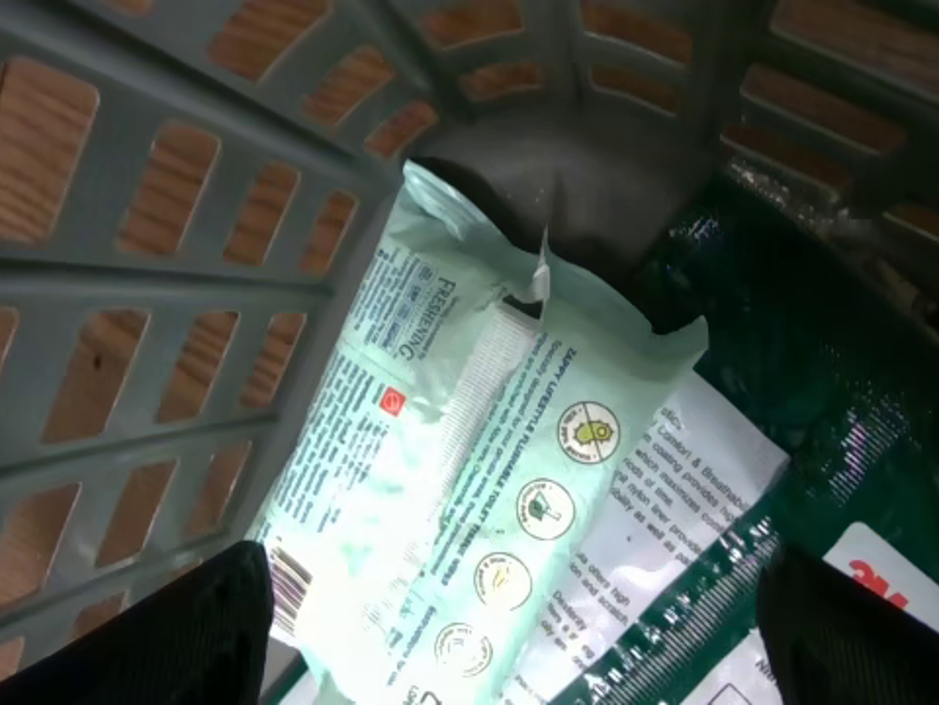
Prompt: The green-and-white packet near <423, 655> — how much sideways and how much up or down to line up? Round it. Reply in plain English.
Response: Aligning the claw with the green-and-white packet near <423, 655> in the gripper's frame takes 2 cm to the left and 6 cm down.

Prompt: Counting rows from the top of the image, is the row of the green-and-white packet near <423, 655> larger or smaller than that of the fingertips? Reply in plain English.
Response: The row number is larger for the green-and-white packet near <423, 655>.

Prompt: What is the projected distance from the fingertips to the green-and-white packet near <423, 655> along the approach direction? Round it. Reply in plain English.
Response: The forward distance from the fingertips along the approach axis to the green-and-white packet near <423, 655> is 3 cm.

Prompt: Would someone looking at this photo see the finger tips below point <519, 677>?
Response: No.

